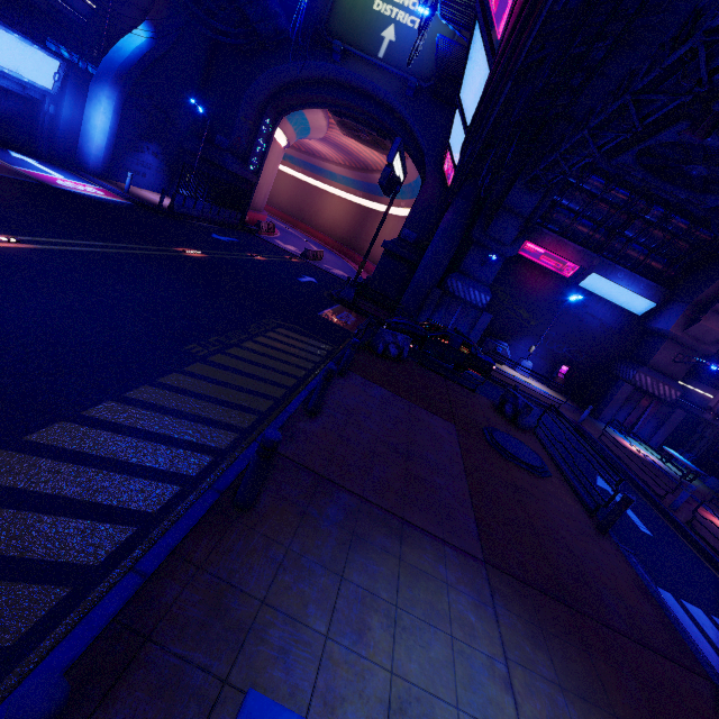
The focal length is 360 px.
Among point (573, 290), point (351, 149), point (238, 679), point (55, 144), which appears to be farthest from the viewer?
point (351, 149)

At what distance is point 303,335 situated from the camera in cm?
1200

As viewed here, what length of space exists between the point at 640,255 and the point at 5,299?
95.3 ft

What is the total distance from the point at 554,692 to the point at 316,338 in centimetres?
1005

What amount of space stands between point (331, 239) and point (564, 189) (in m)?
39.7

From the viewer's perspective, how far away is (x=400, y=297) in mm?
24828

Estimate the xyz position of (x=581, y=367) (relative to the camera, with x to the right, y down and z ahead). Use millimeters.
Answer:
(15680, 595, 25406)

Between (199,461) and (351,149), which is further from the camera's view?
(351,149)

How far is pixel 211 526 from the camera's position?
397cm

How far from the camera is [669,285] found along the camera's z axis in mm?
22734

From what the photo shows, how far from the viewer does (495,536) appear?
245 inches

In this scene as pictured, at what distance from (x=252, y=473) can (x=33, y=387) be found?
11.0ft

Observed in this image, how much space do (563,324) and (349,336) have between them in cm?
1790

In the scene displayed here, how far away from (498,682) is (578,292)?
84.1ft

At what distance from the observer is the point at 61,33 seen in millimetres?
22375

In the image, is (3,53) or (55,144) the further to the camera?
(55,144)

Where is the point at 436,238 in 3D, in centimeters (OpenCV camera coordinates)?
(464, -729, 2169)

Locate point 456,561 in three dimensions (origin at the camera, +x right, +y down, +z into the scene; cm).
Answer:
(141, 293, 523)

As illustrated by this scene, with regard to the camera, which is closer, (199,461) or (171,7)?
(199,461)

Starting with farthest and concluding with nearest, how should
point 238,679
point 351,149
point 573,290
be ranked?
point 351,149
point 573,290
point 238,679

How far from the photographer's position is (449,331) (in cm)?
1628

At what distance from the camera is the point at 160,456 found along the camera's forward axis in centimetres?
476

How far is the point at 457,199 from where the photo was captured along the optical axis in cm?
2255
